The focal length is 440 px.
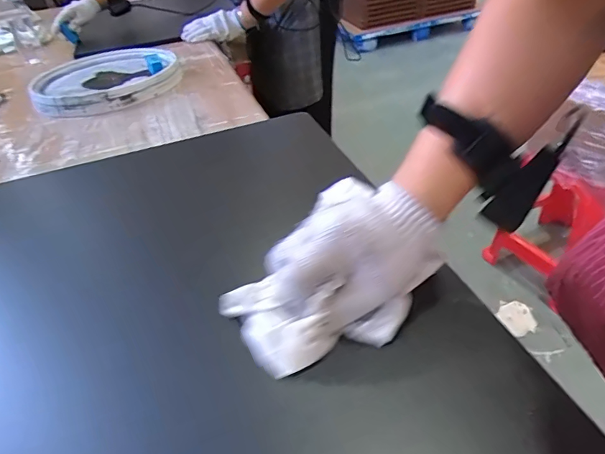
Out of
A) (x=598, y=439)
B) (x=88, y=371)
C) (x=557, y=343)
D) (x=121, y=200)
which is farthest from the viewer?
(x=557, y=343)

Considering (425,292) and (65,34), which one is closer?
(425,292)

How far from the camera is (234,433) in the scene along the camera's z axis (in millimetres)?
844

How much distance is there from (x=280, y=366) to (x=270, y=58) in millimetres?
1250

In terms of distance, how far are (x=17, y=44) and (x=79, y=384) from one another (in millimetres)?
1207

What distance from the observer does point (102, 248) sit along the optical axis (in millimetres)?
733

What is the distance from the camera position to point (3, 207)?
654mm

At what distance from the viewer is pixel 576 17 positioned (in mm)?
293

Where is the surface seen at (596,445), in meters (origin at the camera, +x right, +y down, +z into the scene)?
(0.175, 0.130, 0.264)

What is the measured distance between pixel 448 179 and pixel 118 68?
0.97 meters

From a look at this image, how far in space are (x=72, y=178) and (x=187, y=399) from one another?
0.45m

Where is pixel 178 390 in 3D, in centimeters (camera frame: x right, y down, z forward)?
(-23.3, 30.7, 83.5)

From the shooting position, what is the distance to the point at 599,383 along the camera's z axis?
3.531 feet

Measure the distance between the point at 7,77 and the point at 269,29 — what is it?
750mm

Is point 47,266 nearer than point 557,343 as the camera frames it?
Yes

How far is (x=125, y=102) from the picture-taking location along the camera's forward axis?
2.811 feet

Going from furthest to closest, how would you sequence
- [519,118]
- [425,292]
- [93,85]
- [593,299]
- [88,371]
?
1. [93,85]
2. [88,371]
3. [593,299]
4. [425,292]
5. [519,118]

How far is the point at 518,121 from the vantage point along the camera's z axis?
31.6cm

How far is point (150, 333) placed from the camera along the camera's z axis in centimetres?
81.3

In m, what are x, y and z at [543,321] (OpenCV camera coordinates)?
(0.720, 0.282, 1.327)

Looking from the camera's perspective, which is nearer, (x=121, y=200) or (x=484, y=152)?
(x=484, y=152)

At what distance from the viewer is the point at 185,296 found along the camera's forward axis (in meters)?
0.81

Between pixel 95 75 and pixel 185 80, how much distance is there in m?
0.24
